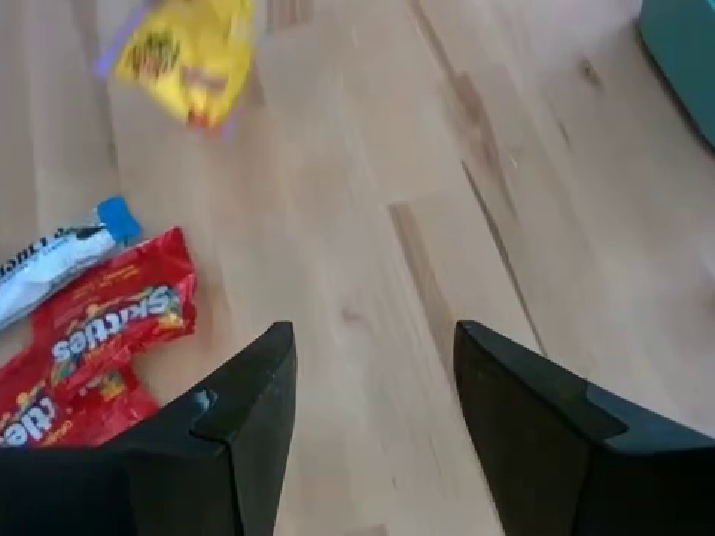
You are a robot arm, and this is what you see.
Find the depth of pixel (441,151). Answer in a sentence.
Pixel (441,151) appears at a camera distance of 25.1 centimetres.
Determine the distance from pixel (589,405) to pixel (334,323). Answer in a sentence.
As the crow flies, pixel (589,405) to pixel (334,323) is 16.2 centimetres.
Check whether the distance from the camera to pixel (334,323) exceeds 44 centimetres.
no
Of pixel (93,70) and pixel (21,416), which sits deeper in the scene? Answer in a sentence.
Between pixel (93,70) and pixel (21,416), the one lying at greater depth is pixel (93,70).
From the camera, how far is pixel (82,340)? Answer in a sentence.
As far as I can tell, pixel (82,340) is 20.6 centimetres from the camera.
